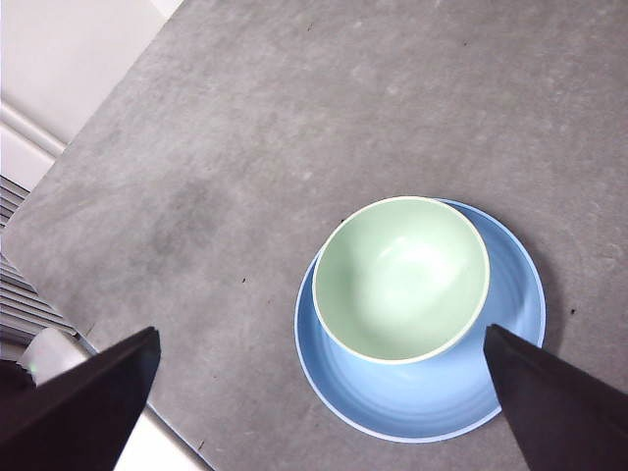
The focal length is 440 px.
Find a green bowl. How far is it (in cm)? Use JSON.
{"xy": [402, 270], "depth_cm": 39.6}
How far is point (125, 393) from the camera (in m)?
0.105
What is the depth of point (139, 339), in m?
0.113
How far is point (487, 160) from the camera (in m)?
0.416
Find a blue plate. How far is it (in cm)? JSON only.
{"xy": [439, 397], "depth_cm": 33.3}
